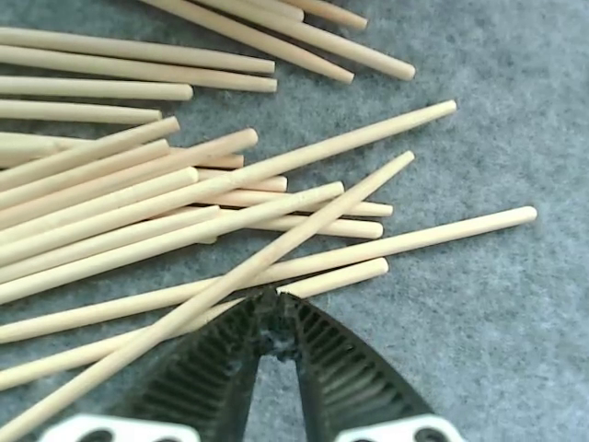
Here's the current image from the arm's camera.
**How far does pixel (x=146, y=339) lie from the point of view of this shot? Reply in plain English.**
From the look of it, pixel (x=146, y=339) is 124 mm from the camera.

**From this vantage point, how far off is pixel (x=325, y=27)? Reply in plain English.**
In this image, the depth of pixel (x=325, y=27) is roughly 156 mm.

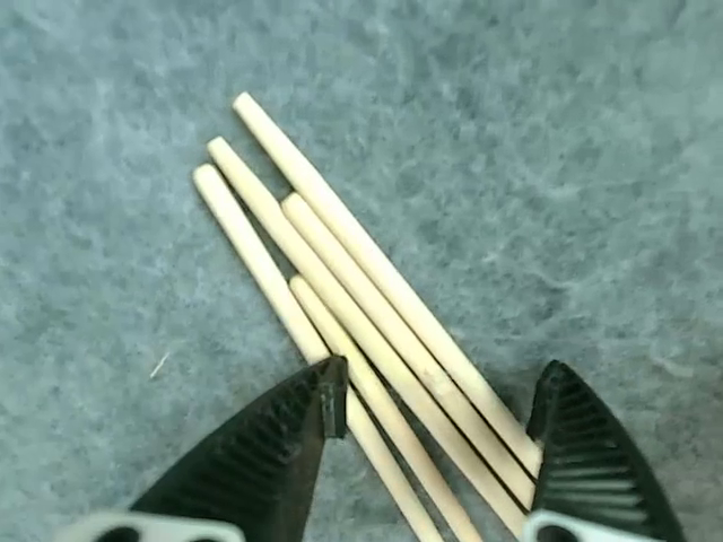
**How far does pixel (x=166, y=379) lie from the point of view of this shot? Reply in plain English.**
From the look of it, pixel (x=166, y=379) is 125 mm from the camera.

**From this vantage point, how far off is pixel (x=689, y=226)? Reply in plain English.**
In this image, the depth of pixel (x=689, y=226) is roughly 111 mm.

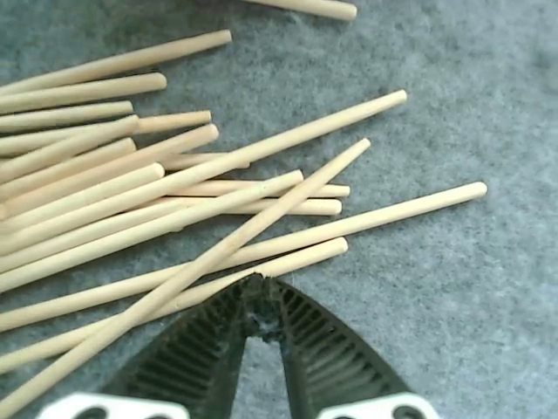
**How far does pixel (x=497, y=401) lie from the point of view of this shot? Reply in plain English.**
From the look of it, pixel (x=497, y=401) is 140 mm from the camera.

**From this vantage point, how far off is pixel (x=207, y=318)? Reply in plain English.**
In this image, the depth of pixel (x=207, y=318) is roughly 102 mm.

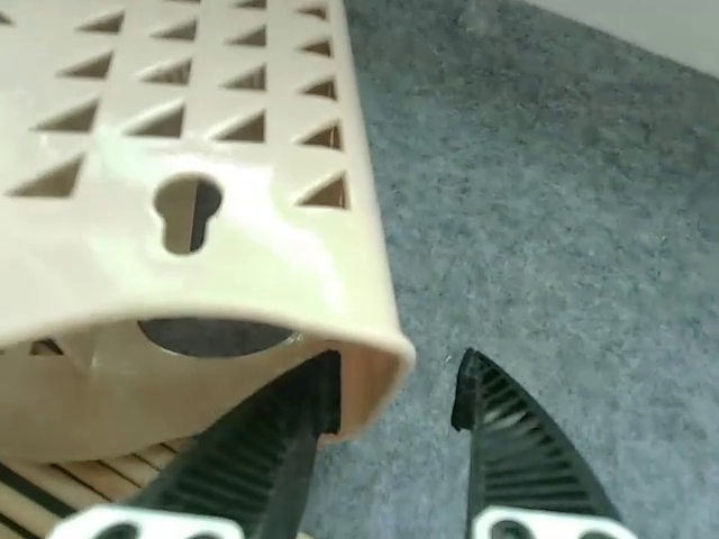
**How far does pixel (x=325, y=519) lie from the point of view of this shot? Reply in plain English.**
From the look of it, pixel (x=325, y=519) is 142 mm from the camera.

**From this vantage point, how far off is pixel (x=624, y=24)? Reply in plain English.**
In this image, the depth of pixel (x=624, y=24) is roughly 277 mm.

